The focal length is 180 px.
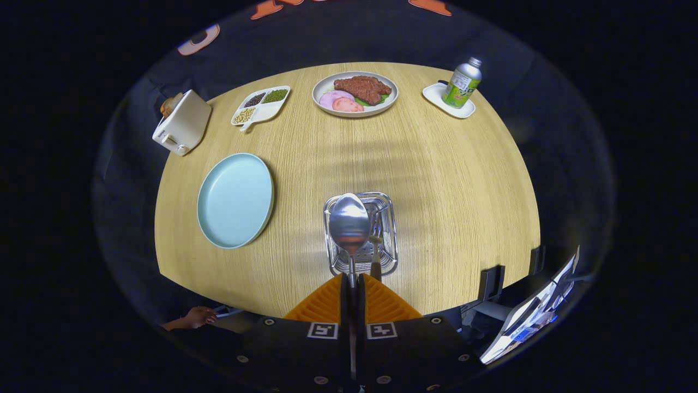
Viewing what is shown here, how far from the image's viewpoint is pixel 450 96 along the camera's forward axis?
0.305 metres

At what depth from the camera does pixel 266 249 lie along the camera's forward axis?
291 millimetres

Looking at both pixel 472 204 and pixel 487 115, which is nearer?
pixel 472 204

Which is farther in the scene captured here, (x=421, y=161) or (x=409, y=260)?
(x=421, y=161)

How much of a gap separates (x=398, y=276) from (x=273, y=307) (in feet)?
0.808

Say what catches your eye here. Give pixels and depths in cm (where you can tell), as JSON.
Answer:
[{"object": "wire cutlery holder", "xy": [387, 248]}, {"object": "steel spoon", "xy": [349, 222], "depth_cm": 14.8}, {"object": "green bottle", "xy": [462, 83]}, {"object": "white toaster", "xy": [182, 122]}, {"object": "pale blue plate", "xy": [235, 199], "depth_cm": 30.8}]

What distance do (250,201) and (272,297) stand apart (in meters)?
0.218

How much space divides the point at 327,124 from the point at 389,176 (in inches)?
7.30

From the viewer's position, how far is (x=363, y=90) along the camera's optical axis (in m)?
0.333

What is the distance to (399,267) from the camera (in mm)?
272

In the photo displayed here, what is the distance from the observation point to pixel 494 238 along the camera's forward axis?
0.268m

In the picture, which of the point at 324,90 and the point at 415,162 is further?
the point at 324,90

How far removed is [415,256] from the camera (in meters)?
0.274

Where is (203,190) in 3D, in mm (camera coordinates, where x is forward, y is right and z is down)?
(291, -331, -34)

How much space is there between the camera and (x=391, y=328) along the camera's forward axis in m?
0.061

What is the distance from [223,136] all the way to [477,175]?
25.03 inches

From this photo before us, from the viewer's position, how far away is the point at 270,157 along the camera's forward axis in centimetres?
33.4

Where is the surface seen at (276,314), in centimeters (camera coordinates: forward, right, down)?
(26.1, -15.1, 24.8)
